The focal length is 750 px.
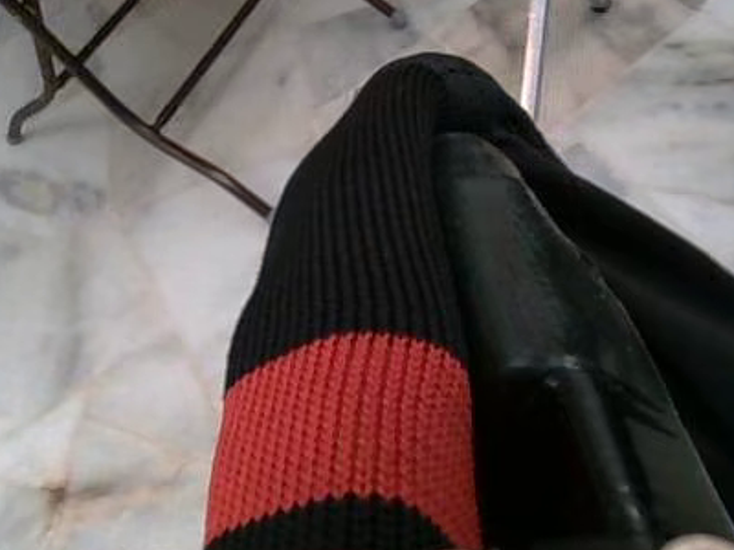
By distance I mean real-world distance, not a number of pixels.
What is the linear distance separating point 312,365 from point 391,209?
1.7 centimetres

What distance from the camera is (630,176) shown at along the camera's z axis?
964 mm

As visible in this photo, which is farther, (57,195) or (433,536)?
(57,195)

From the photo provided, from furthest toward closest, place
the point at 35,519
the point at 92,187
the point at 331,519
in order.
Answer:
the point at 92,187 → the point at 35,519 → the point at 331,519

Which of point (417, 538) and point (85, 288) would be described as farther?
point (85, 288)

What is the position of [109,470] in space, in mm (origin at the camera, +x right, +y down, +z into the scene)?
(-333, 250, 961)

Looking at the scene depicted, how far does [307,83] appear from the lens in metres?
1.206

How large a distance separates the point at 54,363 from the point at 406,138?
1.097 m

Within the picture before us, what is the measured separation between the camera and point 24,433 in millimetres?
1021

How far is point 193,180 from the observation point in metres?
1.167

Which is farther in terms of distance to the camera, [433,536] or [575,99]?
[575,99]

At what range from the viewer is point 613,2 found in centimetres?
115.4

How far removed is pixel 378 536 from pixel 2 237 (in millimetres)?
1302

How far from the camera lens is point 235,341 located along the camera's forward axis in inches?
2.92

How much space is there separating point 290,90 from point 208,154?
17.6 centimetres

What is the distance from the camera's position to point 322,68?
1219 millimetres

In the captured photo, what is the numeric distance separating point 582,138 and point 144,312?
0.672 meters

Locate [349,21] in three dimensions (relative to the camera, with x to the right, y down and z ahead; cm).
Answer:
(-3.2, -45.2, 127.4)

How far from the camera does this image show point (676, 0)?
1123 millimetres

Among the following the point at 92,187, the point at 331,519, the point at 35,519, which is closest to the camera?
the point at 331,519

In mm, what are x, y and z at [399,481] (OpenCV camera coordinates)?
(3, 21, 76)

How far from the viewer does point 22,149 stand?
4.317ft

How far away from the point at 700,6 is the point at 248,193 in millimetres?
751
